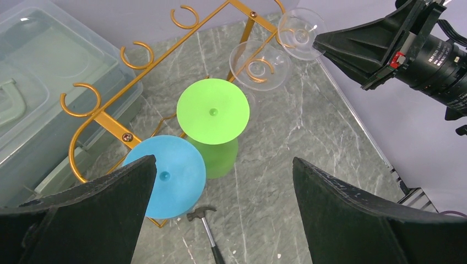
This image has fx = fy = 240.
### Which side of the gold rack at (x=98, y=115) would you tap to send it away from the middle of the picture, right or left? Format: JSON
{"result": "right"}

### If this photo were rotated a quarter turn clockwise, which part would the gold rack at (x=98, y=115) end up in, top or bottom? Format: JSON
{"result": "top"}

